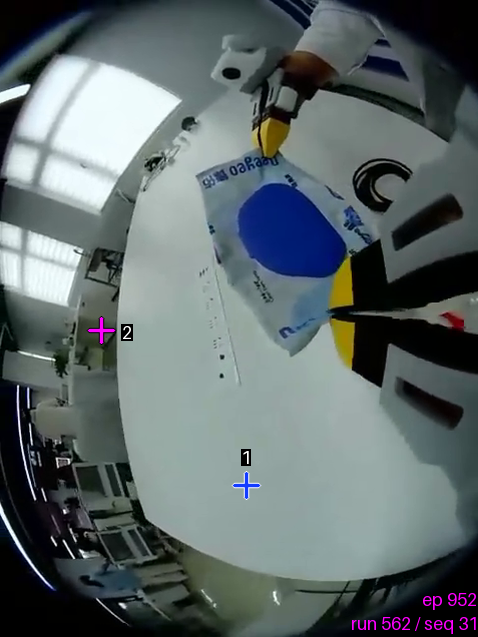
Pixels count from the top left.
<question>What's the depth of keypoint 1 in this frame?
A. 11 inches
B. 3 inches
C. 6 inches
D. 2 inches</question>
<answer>A</answer>
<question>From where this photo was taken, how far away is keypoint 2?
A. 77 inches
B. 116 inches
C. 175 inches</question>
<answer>B</answer>
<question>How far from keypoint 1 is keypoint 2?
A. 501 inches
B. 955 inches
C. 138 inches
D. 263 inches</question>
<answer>C</answer>
